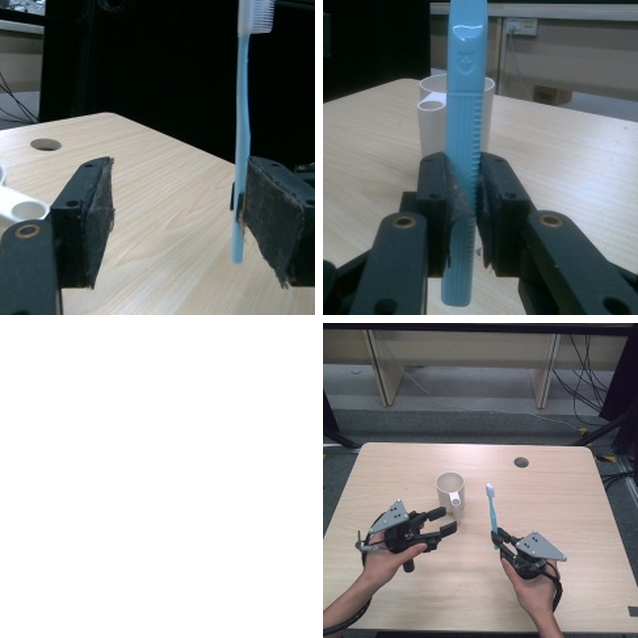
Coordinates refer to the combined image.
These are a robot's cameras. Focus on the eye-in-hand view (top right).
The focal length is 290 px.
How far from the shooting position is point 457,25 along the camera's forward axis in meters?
0.074

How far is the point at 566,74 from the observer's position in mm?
1516

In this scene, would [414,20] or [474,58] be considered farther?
[414,20]

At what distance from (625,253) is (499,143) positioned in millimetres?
195

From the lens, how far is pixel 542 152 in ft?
1.217

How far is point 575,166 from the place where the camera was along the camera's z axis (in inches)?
13.71

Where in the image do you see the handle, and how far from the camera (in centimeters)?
(464, 163), 8.5 centimeters

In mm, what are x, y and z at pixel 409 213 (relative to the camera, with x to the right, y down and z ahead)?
(-17, 13, 66)

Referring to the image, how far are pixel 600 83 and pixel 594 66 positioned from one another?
0.090m

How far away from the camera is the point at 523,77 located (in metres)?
1.608

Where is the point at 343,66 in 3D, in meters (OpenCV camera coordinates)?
(-0.465, -0.311, 0.909)

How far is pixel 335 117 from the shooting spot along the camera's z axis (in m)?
0.436

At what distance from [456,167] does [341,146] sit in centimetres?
32.5

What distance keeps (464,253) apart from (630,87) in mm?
1558

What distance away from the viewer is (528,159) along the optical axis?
1.163 feet

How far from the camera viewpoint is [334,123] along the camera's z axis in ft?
1.368

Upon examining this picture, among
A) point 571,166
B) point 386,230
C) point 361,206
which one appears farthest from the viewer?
point 571,166

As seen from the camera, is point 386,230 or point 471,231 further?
point 471,231
